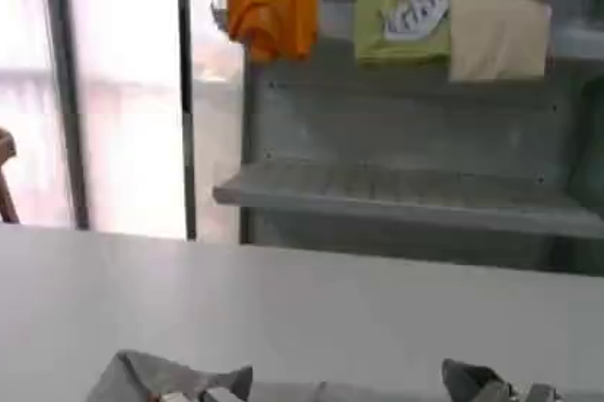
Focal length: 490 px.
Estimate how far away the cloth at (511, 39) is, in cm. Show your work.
True span ≈ 18.9 cm
Endpoints: (451, 39), (547, 39)
Span in the image = 547 − 451 = 96 px
Depth = focal length × true span / span in the image = 490 × 18.9 / 96 = 96.5 cm
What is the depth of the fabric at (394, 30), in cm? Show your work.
True span ≈ 18.3 cm
Endpoints: (355, 30), (448, 30)
Span in the image = 448 − 355 = 93 px
Depth = focal length × true span / span in the image = 490 × 18.3 / 93 = 96.4 cm
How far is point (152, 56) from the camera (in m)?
1.590
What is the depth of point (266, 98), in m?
1.382
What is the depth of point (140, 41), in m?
1.581
